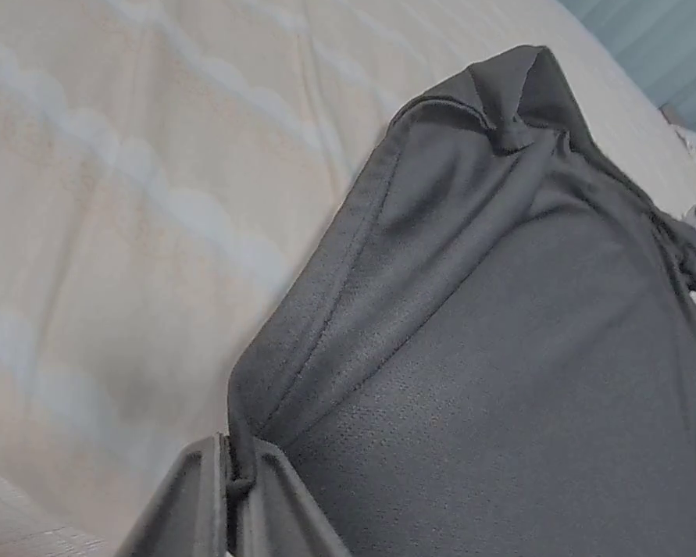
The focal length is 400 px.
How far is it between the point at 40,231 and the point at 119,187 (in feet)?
0.10

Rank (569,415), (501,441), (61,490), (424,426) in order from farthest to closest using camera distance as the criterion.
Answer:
(569,415) > (501,441) > (424,426) > (61,490)

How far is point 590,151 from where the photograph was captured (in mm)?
329

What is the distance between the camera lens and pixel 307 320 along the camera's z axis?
0.14m

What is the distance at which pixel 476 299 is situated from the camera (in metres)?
0.20

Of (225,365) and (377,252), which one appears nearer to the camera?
(225,365)

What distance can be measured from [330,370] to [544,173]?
0.22 metres

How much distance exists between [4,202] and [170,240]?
5.8 centimetres

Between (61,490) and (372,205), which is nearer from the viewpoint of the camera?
(61,490)

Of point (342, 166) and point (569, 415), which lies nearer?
point (342, 166)

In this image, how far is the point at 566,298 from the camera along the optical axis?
249 millimetres

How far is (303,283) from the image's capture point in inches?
5.66

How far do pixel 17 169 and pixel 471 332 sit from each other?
19.9 centimetres

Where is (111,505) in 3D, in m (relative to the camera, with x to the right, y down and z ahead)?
(-0.067, 0.072, 0.101)

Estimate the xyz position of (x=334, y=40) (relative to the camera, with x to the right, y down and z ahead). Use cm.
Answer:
(-0.2, -14.5, 22.9)

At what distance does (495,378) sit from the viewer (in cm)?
19.2

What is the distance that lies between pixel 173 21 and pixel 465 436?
0.23 meters

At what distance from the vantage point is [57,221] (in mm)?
105

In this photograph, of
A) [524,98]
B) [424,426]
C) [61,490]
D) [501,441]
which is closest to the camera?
[61,490]

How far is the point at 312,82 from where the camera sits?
0.649 feet

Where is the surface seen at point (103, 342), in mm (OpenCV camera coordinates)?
(-70, 20, 104)

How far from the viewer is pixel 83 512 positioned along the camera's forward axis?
10.1cm

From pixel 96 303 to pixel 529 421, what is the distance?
198mm
